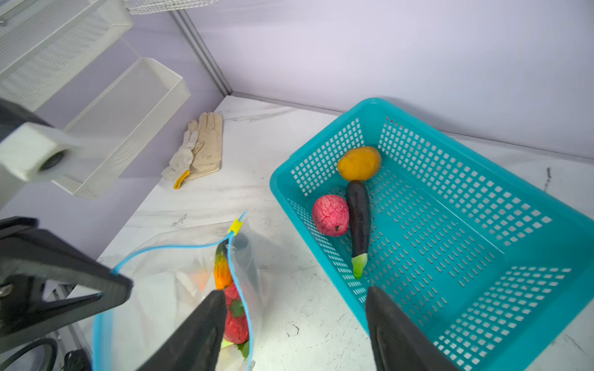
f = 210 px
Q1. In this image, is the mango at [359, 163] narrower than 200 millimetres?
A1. yes

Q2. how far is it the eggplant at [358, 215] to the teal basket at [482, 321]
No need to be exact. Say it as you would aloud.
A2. one hundred ninety-one millimetres

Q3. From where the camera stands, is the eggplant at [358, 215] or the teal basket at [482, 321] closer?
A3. the teal basket

